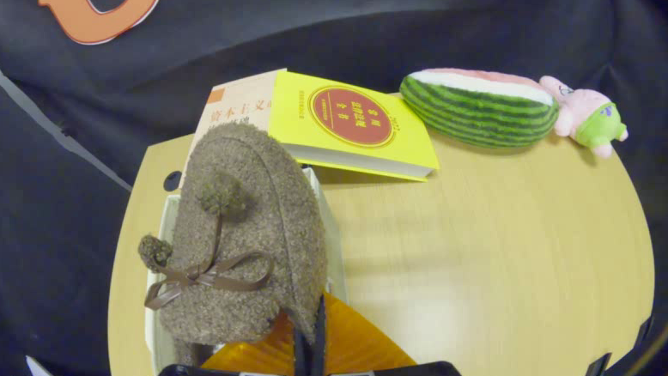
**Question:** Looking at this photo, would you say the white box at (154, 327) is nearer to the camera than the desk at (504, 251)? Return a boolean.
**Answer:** True

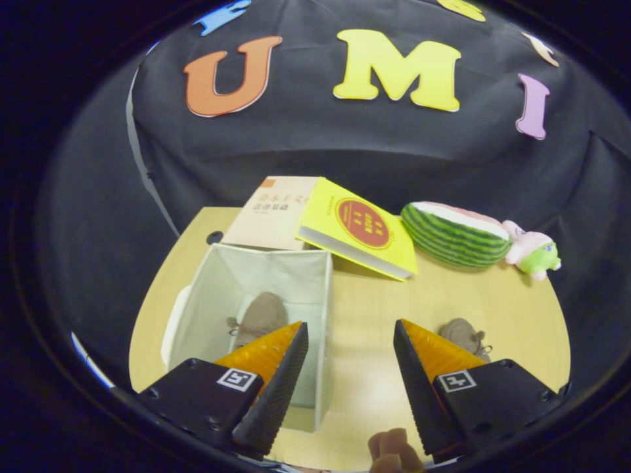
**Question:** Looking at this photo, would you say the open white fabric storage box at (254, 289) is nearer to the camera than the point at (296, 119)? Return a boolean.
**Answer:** True

